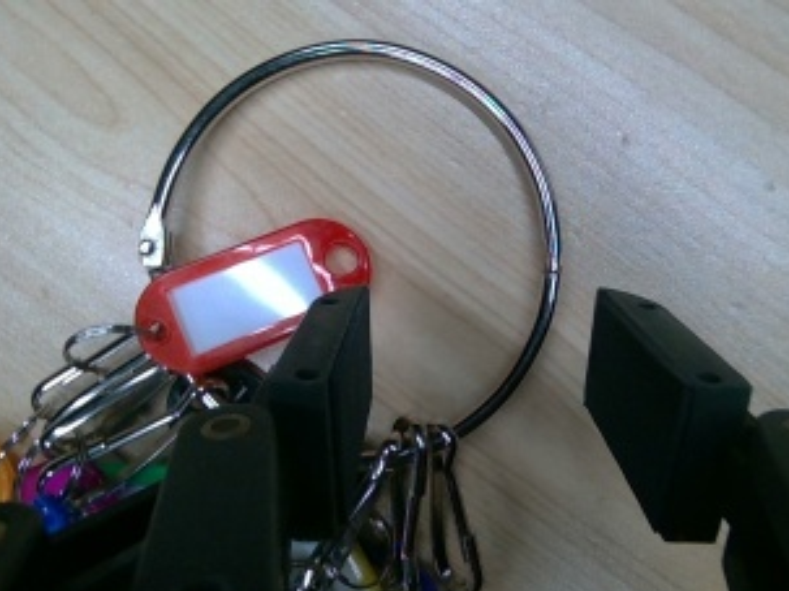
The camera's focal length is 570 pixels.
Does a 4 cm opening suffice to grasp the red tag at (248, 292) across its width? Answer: Yep
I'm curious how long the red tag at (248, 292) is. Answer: 4.6 cm
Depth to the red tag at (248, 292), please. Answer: 11.2 cm
